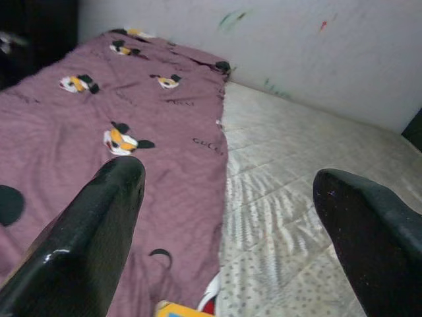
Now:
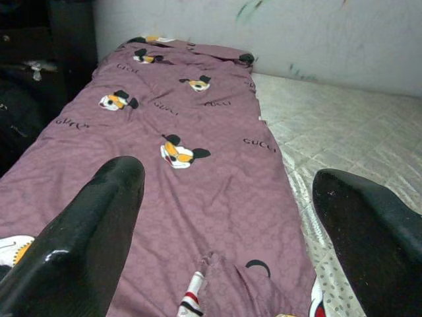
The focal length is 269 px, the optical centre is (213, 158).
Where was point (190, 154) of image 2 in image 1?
[135, 143]
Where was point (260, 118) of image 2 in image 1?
[217, 122]
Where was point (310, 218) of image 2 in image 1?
[236, 220]
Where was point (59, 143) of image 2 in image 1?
[0, 113]
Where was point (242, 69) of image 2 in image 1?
[217, 75]
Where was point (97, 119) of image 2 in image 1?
[51, 97]
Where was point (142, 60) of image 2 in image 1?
[118, 50]
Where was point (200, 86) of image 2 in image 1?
[168, 83]
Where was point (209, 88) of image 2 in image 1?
[177, 87]
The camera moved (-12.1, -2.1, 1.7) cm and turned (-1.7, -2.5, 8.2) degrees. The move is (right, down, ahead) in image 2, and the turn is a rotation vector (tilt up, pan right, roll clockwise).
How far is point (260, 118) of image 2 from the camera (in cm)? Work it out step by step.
Match in image 1: (217, 122)
Lens distortion: small
With the camera's turn undone = (217, 122) rotated by (1.7, 2.5, -8.2) degrees = (223, 113)
Disparity in x = 223 - 260 = -37 px
Pixels from centre = 223 - 213 = 10 px
Depth = (focal length · move right - pixels from centre · move ahead) / disparity = (269 · (-12.1) - 10 · 1.7) / (-37) = (-3254.9 - 17) / (-37) = -3271.9 / (-37) = 88.4 cm
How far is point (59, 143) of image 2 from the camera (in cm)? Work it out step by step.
Match in image 1: (0, 113)
Lens distortion: small
With the camera's turn undone = (0, 113) rotated by (1.7, 2.5, -8.2) degrees = (13, 136)
Disparity in x = 13 - 59 = -46 px
Pixels from centre = 13 - 213 = -200 px
Depth = (focal length · move right - pixels from centre · move ahead) / disparity = (269 · (-12.1) - (-200) · 1.7) / (-46) = (-3254.9 - (-340)) / (-46) = -2914.9 / (-46) = 63.4 cm
